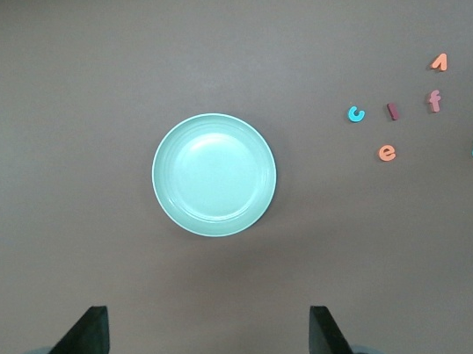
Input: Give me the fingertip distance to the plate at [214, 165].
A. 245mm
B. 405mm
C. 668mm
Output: B
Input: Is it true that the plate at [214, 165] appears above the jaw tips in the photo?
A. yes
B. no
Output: A
